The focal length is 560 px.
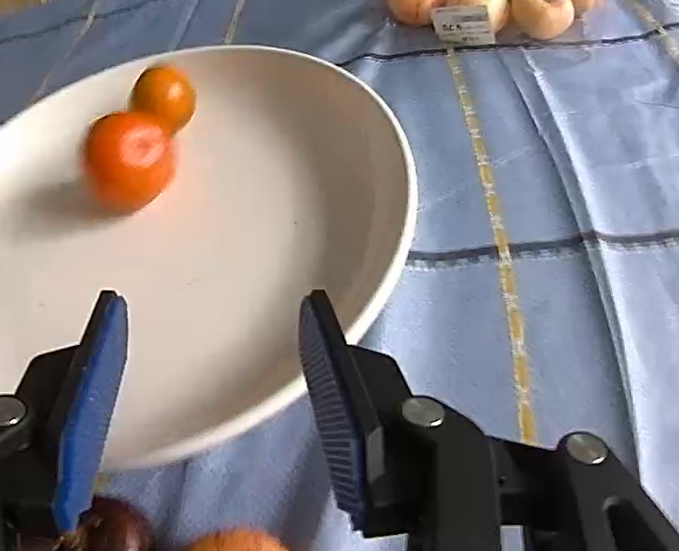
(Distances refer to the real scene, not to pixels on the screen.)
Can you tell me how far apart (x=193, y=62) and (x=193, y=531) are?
0.257 metres

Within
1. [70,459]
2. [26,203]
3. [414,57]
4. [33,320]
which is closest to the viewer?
[70,459]

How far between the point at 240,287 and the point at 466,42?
0.224 metres

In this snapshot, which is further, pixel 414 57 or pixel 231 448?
pixel 414 57

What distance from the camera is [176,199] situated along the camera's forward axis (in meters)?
0.268

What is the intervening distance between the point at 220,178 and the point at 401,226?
11.5 cm

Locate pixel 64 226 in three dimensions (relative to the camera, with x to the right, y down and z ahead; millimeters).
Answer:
(-144, -23, 266)

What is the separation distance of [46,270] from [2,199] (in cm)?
7.1

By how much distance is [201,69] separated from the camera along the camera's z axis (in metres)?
0.306

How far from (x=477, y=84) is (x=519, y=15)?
0.066 meters

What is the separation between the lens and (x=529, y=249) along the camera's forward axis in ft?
0.761

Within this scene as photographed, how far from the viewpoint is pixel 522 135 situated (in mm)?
276

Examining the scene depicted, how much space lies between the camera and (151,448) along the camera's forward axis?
0.160m

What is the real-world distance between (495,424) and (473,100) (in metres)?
0.187

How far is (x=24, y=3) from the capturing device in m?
1.064

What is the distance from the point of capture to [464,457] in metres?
0.076

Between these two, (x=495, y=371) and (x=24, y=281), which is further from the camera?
(x=24, y=281)

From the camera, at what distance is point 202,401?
194 mm

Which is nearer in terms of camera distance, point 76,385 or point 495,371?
point 76,385

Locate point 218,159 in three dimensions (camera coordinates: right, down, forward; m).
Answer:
(-0.064, -0.061, 0.284)

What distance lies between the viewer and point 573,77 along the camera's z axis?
0.302 m

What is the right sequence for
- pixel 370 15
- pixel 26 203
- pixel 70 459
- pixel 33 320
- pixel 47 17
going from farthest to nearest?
pixel 47 17 > pixel 370 15 > pixel 26 203 > pixel 33 320 > pixel 70 459

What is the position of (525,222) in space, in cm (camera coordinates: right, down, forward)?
(8.5, -2.1, 24.1)
